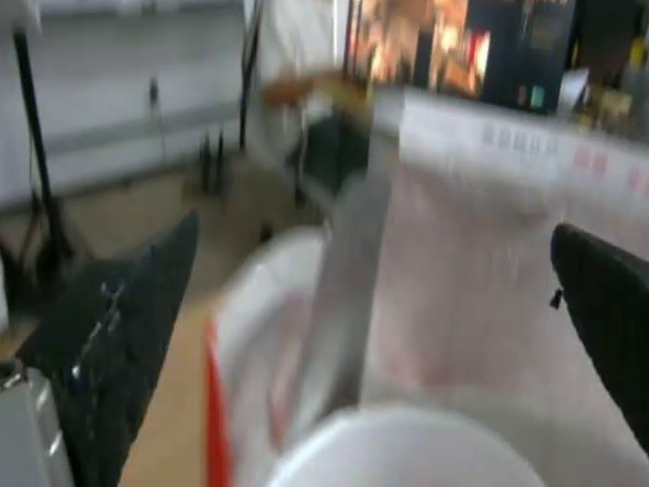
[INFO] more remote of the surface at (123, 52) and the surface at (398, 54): The surface at (123, 52).
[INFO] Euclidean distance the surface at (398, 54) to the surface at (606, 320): 1.2 m.
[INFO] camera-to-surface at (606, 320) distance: 0.1 m.
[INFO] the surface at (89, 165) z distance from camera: 2.6 m.
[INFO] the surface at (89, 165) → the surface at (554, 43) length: 2.4 m.
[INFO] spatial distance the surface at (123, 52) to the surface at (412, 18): 2.0 m.
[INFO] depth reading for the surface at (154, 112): 2.8 m.
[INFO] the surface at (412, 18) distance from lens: 1.2 m.
